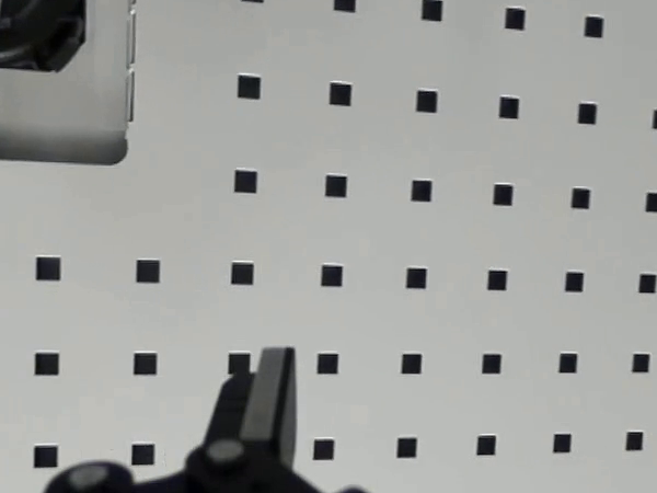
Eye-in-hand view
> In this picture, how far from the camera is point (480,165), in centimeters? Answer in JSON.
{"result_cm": 33.8}
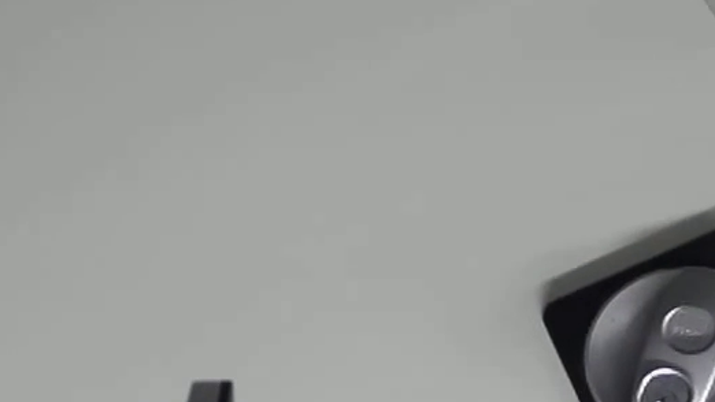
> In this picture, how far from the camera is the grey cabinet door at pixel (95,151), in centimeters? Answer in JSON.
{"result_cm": 52.9}
